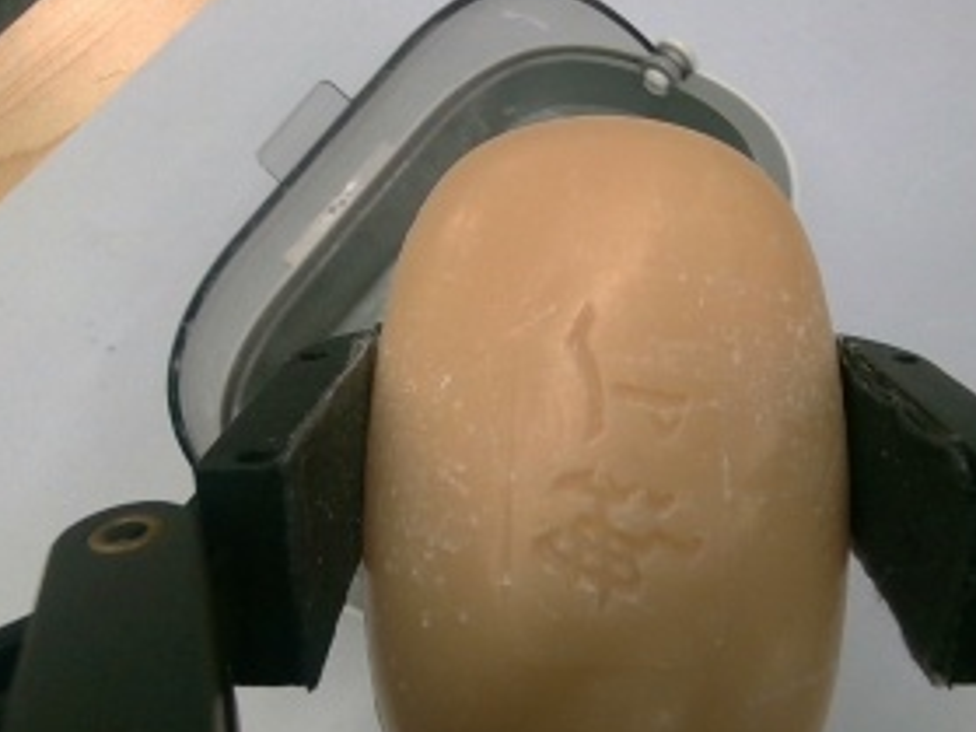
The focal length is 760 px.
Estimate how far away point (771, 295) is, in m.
0.09
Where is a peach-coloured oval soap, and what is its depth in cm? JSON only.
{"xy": [606, 439], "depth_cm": 8.1}
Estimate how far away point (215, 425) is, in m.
0.15
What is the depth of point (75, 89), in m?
0.23
